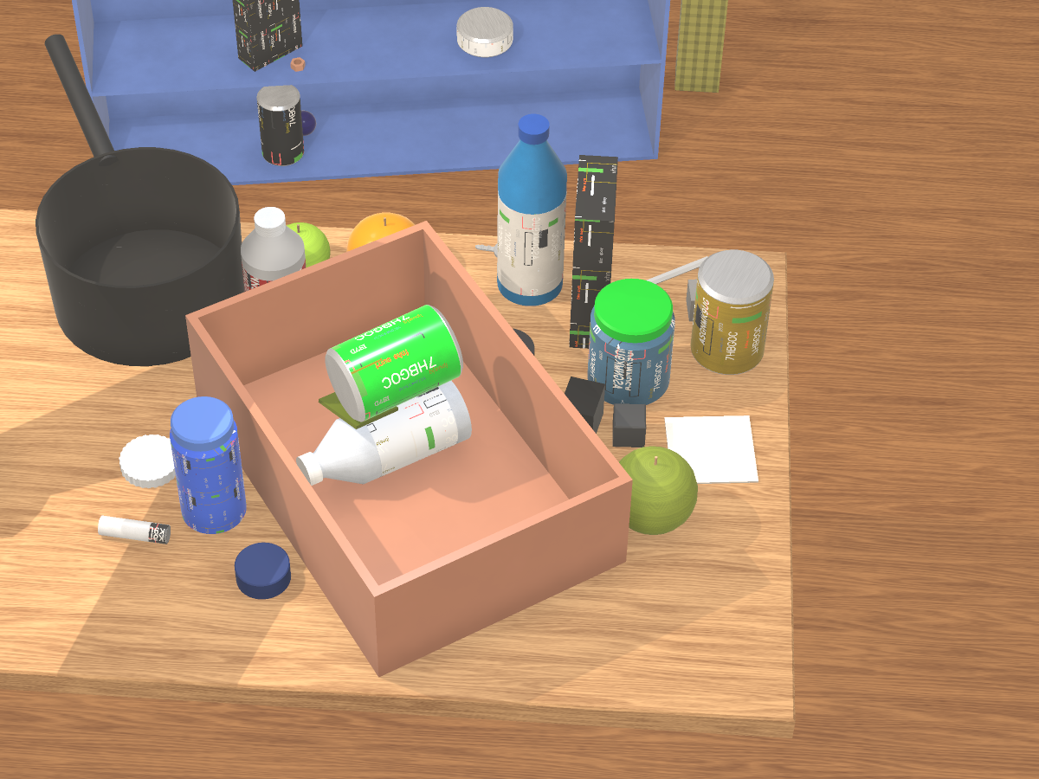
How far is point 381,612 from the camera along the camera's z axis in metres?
1.965

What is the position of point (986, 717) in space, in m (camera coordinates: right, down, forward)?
(0.596, 0.418, 2.918)

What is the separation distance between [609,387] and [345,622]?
0.363 meters

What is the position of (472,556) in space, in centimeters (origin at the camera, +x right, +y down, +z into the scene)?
(-4.1, 14.4, 198.0)

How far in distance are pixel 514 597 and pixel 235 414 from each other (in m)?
0.317

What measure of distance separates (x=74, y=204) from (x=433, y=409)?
0.457 m

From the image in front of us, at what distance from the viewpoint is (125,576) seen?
6.901 feet

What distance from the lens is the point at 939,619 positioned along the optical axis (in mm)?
3019

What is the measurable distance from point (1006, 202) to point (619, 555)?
1.648 m

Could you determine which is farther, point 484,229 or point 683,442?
point 484,229

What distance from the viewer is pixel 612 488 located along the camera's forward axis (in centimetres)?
202.6

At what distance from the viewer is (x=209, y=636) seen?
2060 millimetres

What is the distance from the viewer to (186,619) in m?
2.072

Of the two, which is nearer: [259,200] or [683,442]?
[683,442]

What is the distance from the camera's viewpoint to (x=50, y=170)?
356.9 centimetres

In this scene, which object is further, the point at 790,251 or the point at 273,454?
the point at 790,251

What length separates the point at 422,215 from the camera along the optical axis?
138.32 inches
